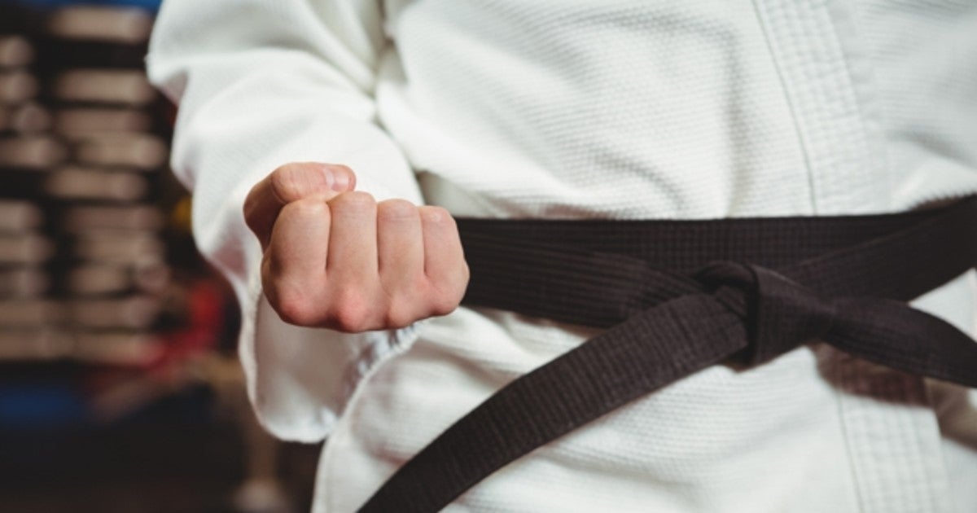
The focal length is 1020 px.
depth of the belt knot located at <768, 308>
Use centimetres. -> approximately 45 cm
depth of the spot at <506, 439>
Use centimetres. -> approximately 45 cm
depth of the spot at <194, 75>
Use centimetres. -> approximately 56 cm
